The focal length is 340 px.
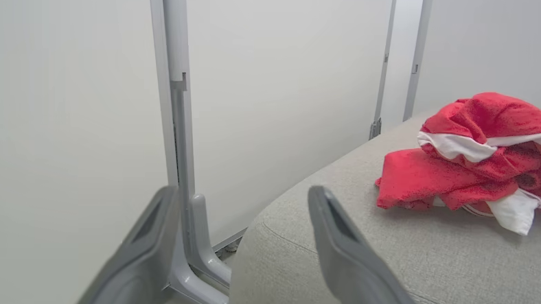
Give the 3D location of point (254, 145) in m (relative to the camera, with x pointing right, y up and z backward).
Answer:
(-0.040, 0.017, -0.858)

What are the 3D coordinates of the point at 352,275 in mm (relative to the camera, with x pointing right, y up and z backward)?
(17, -26, -70)

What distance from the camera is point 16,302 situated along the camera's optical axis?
1.474ft

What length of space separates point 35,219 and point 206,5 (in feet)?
1.561

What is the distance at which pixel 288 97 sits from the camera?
3.083 feet

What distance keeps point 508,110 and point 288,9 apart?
0.617m

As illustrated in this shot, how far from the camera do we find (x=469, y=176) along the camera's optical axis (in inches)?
14.89

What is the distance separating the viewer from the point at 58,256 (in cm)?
49.2

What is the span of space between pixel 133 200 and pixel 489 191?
1.747 ft

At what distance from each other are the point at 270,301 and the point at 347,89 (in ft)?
3.184

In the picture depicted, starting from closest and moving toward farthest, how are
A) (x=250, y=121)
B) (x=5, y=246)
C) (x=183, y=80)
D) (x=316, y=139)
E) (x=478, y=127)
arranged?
(x=478, y=127), (x=5, y=246), (x=183, y=80), (x=250, y=121), (x=316, y=139)

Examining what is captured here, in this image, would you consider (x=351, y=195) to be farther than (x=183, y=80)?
No

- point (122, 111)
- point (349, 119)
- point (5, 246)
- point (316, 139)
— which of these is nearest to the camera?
point (5, 246)

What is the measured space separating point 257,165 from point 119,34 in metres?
0.481

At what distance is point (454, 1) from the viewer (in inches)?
50.61

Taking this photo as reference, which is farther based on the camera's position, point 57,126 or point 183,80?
point 183,80

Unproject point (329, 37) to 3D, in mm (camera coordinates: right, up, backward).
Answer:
(181, 350, -1050)

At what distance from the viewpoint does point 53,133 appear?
17.93 inches

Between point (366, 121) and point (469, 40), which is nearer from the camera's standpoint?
point (469, 40)

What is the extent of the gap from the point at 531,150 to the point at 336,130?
2.923 feet

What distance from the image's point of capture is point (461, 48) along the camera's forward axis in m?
1.304

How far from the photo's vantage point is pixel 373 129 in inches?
61.43

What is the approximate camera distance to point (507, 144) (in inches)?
14.32
